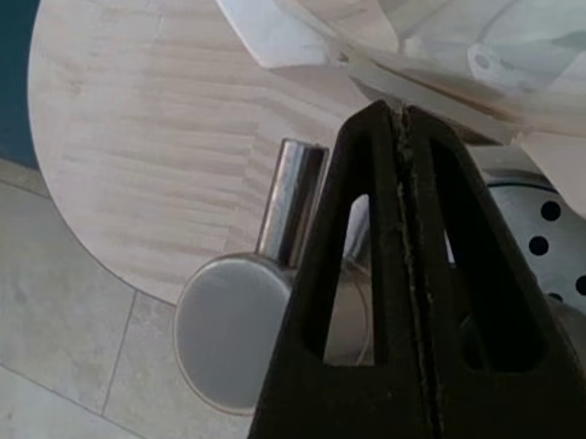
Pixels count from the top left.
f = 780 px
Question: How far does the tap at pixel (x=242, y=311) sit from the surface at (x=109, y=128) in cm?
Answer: 37.3

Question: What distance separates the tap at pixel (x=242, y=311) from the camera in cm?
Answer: 13.1

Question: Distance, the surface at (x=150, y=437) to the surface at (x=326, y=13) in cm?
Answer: 132.1

